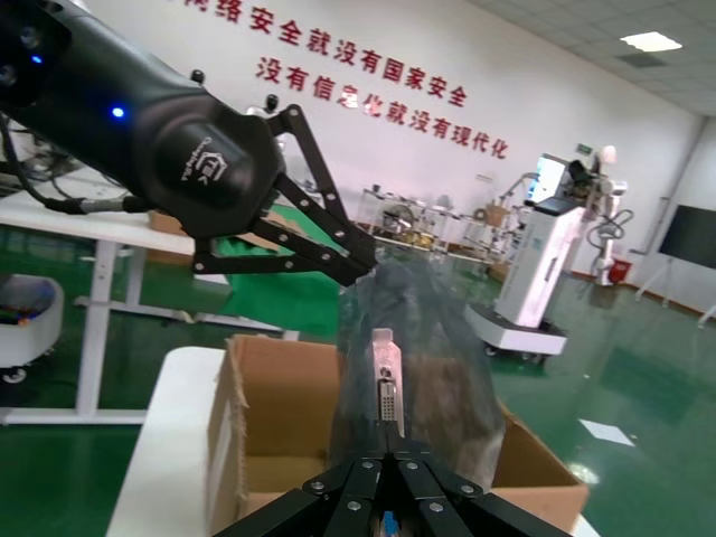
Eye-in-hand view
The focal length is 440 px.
Operator: Is point (652, 506) located more distant from the camera compared to point (476, 229)?
(a) Yes
(b) No
Robot: (b)
Operator: Estimate depth: point (540, 72).
(a) 20.3 ft
(b) 10.6 ft
(c) 5.5 ft
Robot: (a)
Operator: Compute the norm of the vector from point (476, 229) to point (668, 330).
(a) 35.6 ft
(b) 9.1 ft
(c) 18.0 ft
Robot: (b)
Operator: In this picture, how far from the camera is point (499, 207)?
(a) 11.2 ft
(b) 19.8 ft
Robot: (b)
Operator: Along the viewing direction, how far away is point (668, 330)?
(a) 18.2 ft
(b) 61.7 ft
(c) 113.6 ft
(d) 33.6 ft
Robot: (a)
